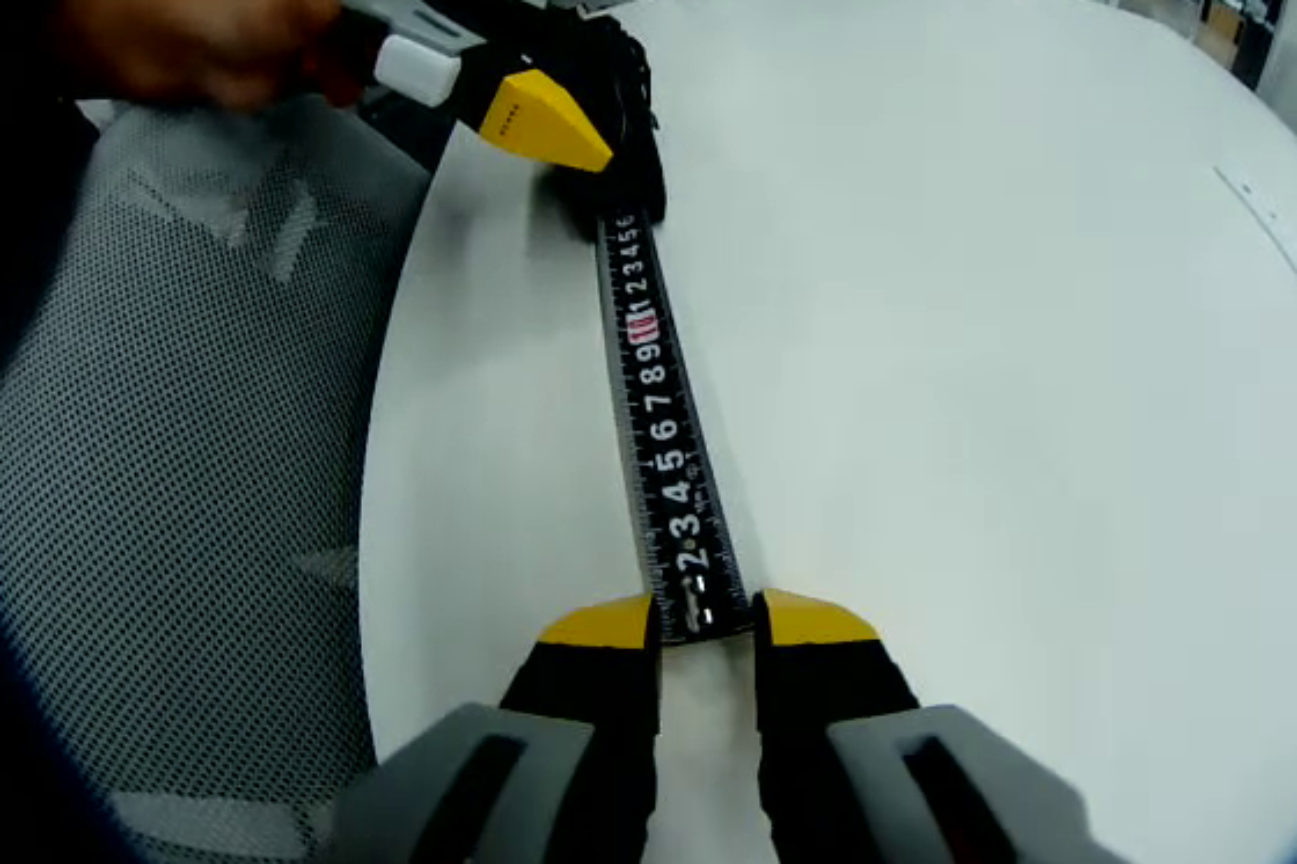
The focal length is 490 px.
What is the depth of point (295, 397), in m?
0.169
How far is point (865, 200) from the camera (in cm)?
20.5
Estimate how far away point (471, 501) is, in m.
0.153
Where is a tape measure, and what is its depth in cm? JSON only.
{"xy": [700, 596], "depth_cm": 11.5}
